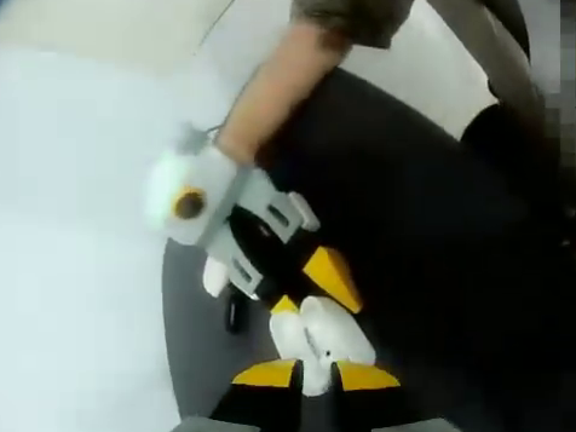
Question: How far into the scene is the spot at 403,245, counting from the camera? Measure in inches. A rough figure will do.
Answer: About 6 inches from the camera.

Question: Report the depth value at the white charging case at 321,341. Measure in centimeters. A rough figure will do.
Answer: About 14 centimeters from the camera.

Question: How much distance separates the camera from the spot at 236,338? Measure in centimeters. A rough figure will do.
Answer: It's roughly 28 centimeters from the lens.

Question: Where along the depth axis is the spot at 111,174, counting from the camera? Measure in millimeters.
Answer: Roughly 580 millimeters from the viewpoint.

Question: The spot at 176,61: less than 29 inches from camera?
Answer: yes

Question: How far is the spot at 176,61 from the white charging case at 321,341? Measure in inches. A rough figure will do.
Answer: My estimate is 24 inches.

